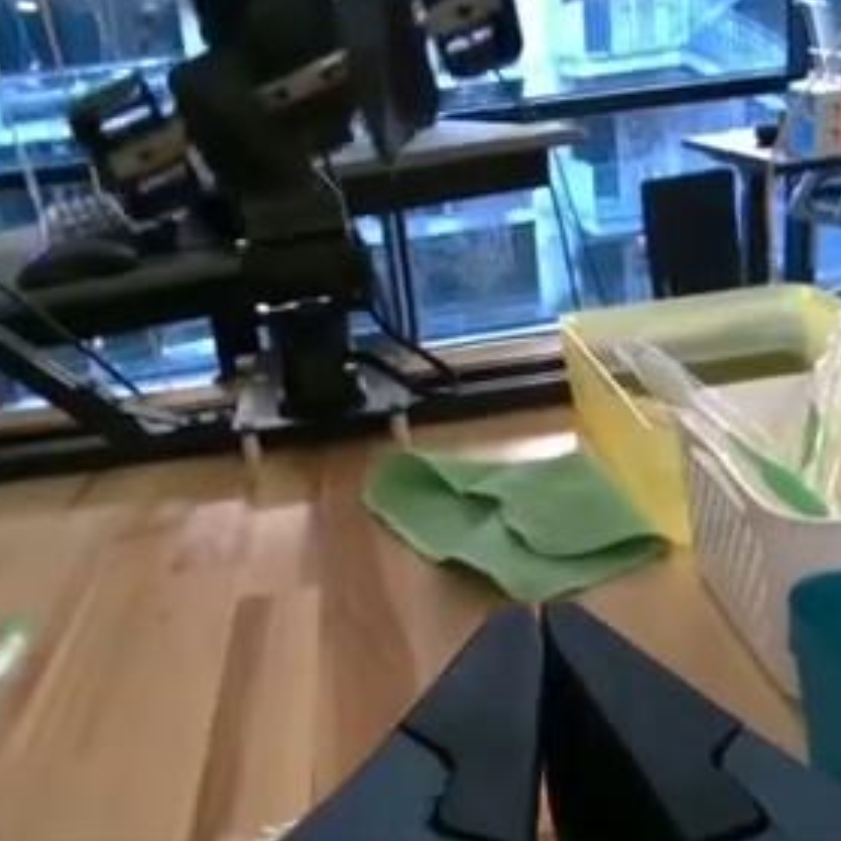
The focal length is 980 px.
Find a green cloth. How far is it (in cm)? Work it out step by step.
Pixel: (530, 518)
Opposite edges: (388, 526), (648, 526)
Size in pixels = 648 - 388 = 260 px
True size ≈ 14.8 cm
Distance = focal length * true size / size in pixels = 980 * 14.8 / 260 = 55.8 cm
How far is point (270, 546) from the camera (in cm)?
56.0
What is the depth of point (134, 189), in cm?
40.0
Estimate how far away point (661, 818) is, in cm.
6.3
